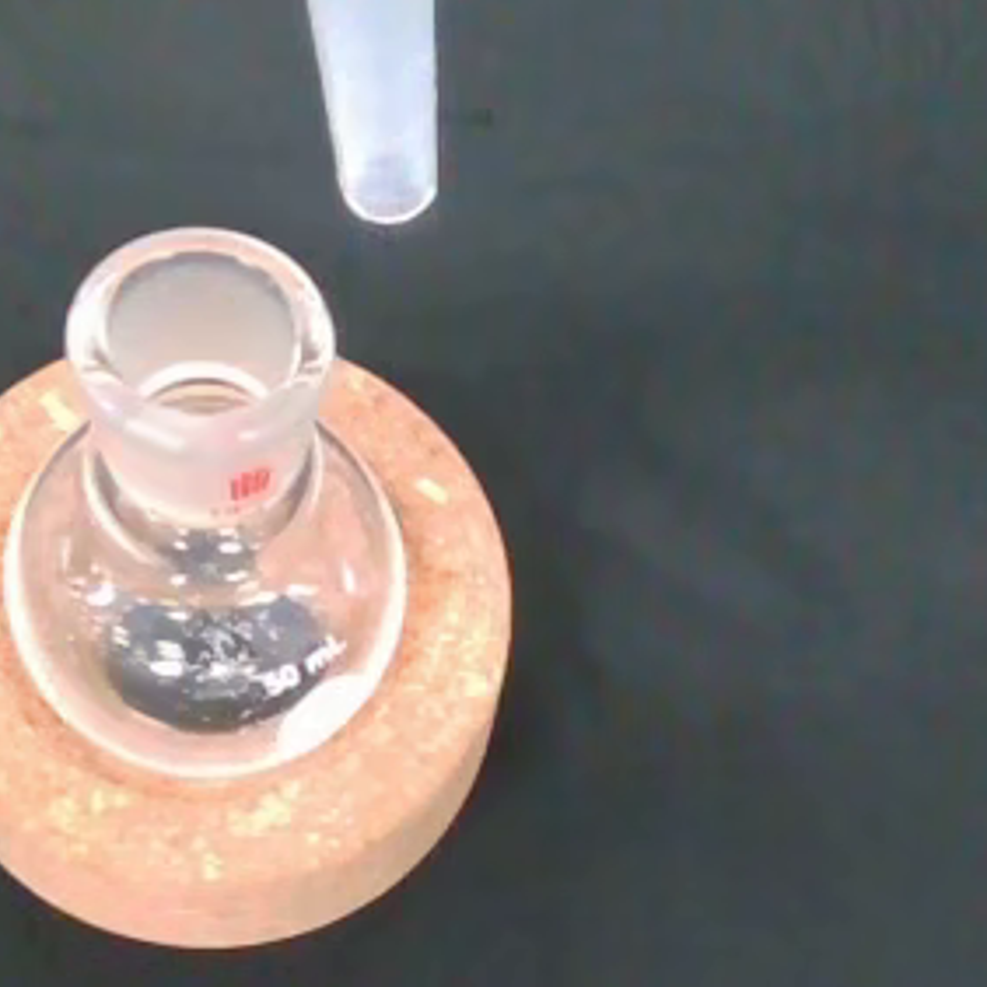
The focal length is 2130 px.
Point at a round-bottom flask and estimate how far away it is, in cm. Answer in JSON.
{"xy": [208, 558], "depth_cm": 24.2}
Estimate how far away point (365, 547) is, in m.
0.267
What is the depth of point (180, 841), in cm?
26.4
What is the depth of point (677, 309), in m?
0.329
